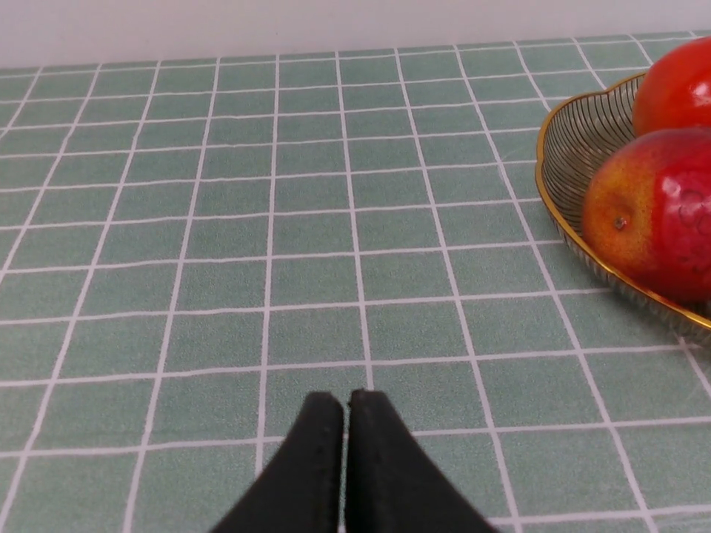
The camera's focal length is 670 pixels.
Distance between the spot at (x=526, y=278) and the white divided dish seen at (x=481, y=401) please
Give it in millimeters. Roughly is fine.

Not in frame.

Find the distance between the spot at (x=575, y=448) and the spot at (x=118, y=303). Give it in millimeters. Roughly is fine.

224 millimeters.

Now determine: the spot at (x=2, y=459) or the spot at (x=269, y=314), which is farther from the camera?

The spot at (x=269, y=314).

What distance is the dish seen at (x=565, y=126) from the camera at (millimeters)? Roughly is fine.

400 millimeters.

